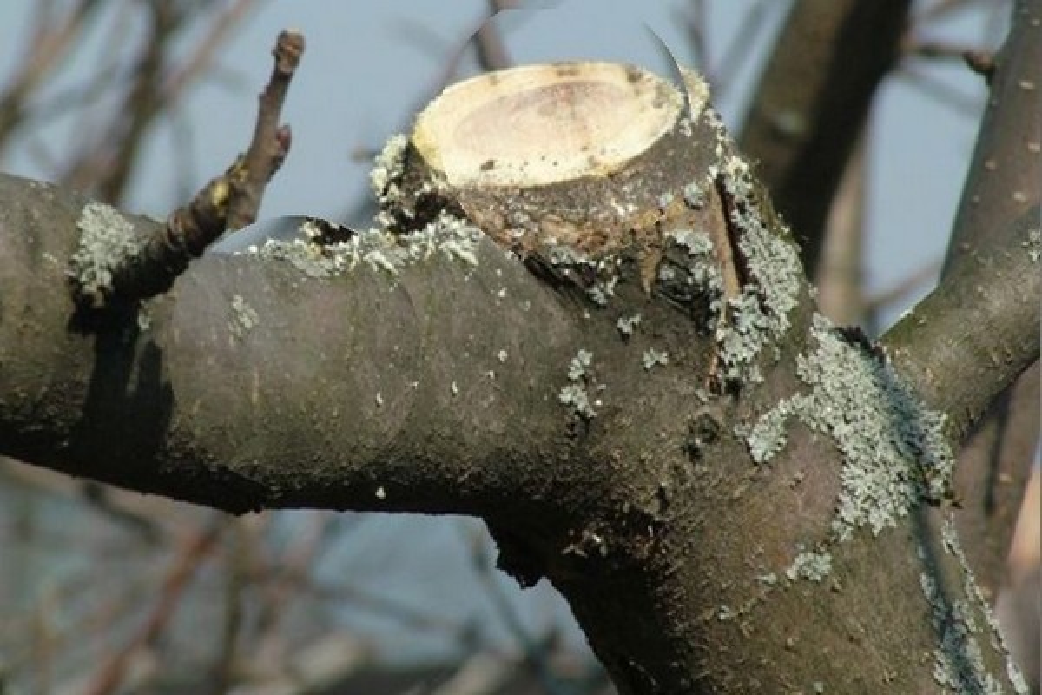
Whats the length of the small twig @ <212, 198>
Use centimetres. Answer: I make the small twig @ <212, 198> about 7.0 centimetres.
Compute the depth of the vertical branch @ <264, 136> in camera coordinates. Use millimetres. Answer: Its depth is about 640 millimetres.
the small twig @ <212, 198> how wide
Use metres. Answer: Looks like 0.011 metres.
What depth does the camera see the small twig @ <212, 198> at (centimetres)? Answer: Looks like 64.3 centimetres.
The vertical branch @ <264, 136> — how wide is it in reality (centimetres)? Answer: Around 0.7 centimetres across.
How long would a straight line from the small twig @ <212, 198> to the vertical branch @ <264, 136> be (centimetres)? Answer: Roughly 1.7 centimetres in a straight line.
